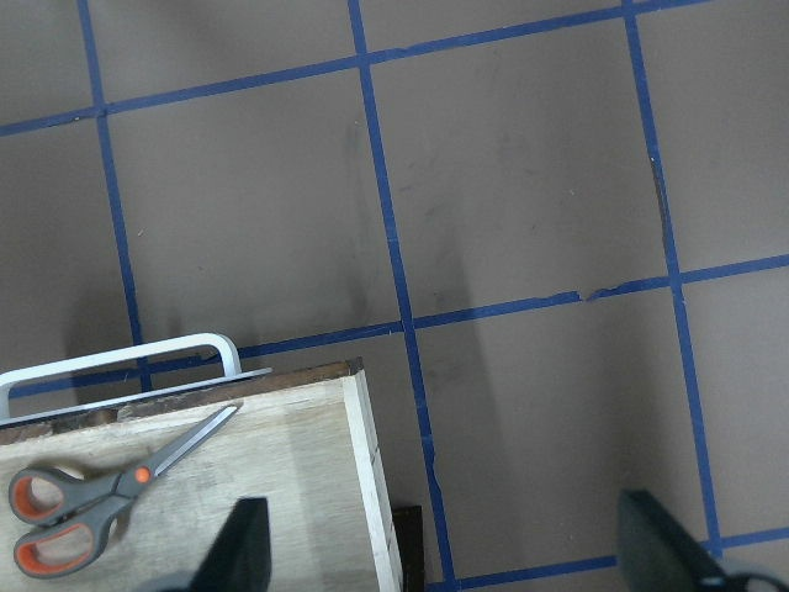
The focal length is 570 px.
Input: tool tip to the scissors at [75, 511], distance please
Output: The distance from the fingertips to the scissors at [75, 511] is 0.305 m.
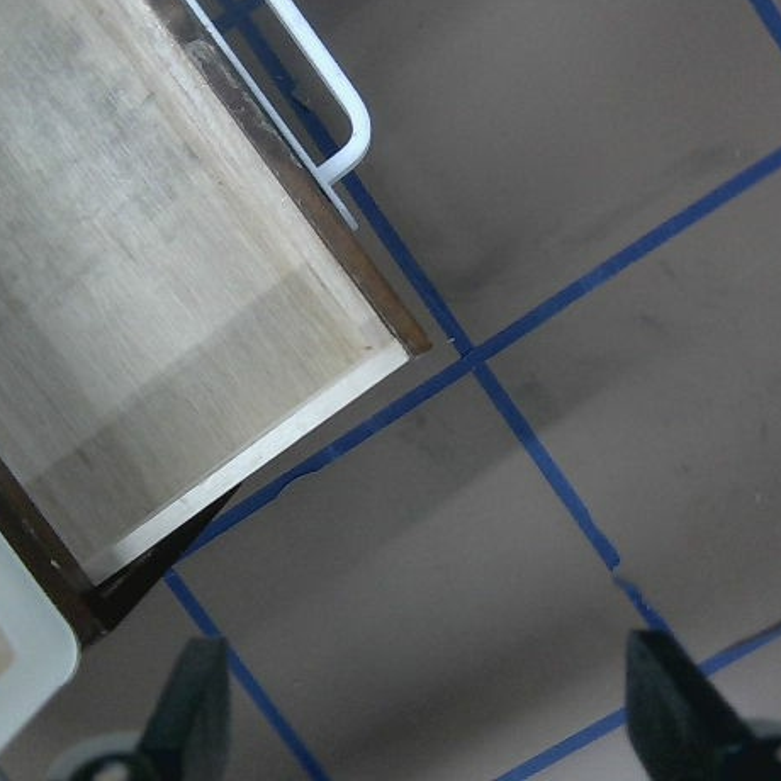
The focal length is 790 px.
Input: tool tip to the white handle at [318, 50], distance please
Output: The distance from the fingertips to the white handle at [318, 50] is 0.233 m.
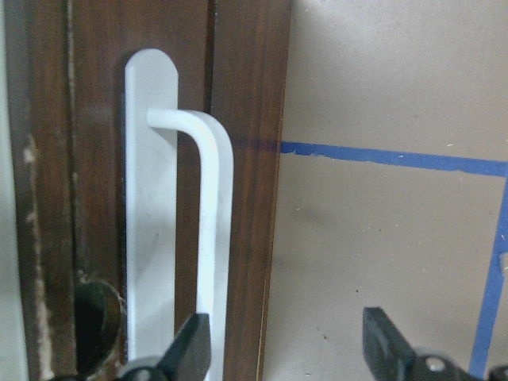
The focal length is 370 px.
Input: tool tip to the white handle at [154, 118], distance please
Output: The distance from the fingertips to the white handle at [154, 118] is 0.102 m.
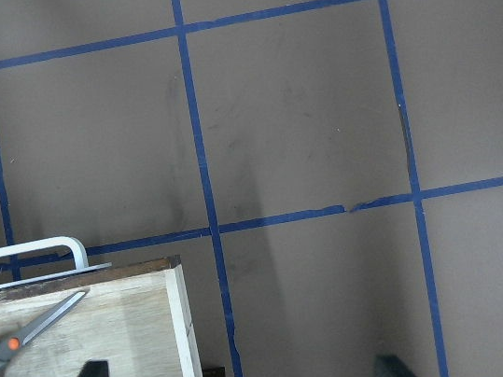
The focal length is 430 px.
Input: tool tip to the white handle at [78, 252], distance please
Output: The distance from the fingertips to the white handle at [78, 252] is 0.244 m.
